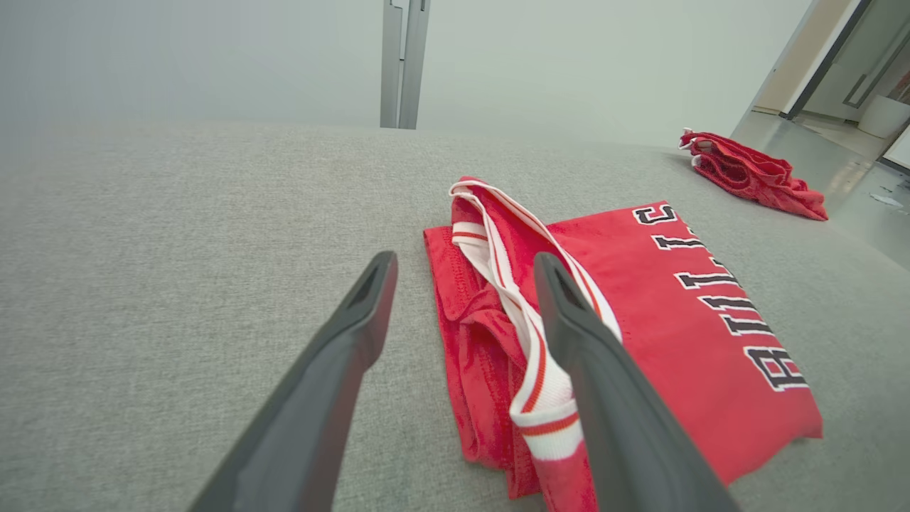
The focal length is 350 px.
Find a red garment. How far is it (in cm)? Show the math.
Location: (747, 173)
Opposite edges: (746, 198), (763, 154)
Span in the image = √((763 - 746)² + (198 - 154)²) = 47 px
Actual span ≈ 5.9 cm
Depth = focal length · actual span / span in the image = 350 · 5.9 / 47 = 43.9 cm
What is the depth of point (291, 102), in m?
0.64
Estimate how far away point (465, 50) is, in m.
0.67
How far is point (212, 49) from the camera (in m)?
0.56
